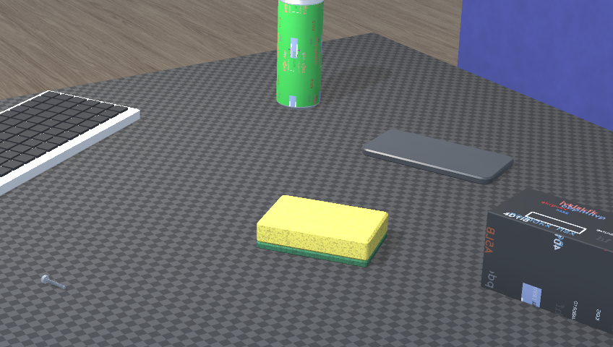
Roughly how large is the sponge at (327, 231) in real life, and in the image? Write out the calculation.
Real span ≈ 11.6 cm
Edge pixels: (260, 220), (384, 241)
Span in pixels = √((384 - 260)² + (241 - 220)²) = 126 px
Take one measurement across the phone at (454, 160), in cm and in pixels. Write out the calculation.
Real span ≈ 15.4 cm
Edge pixels: (371, 141), (504, 172)
Span in pixels = √((504 - 371)² + (172 - 141)²) = 137 px
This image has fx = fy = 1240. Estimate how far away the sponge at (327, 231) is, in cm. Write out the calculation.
Depth = focal length · real span / span in pixels = 1240 · 11.6 / 126 = 114.2 cm
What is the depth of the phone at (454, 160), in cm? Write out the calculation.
Depth = focal length · real span / span in pixels = 1240 · 15.4 / 137 = 139.4 cm
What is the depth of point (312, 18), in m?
1.434
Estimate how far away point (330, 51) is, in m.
1.693
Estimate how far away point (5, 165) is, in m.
1.255
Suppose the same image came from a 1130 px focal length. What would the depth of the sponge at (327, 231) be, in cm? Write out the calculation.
Depth = focal length · real span / span in pixels = 1130 · 11.6 / 126 = 104.0 cm
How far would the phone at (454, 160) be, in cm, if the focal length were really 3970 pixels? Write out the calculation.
Depth = focal length · real span / span in pixels = 3970 · 15.4 / 137 = 446.3 cm
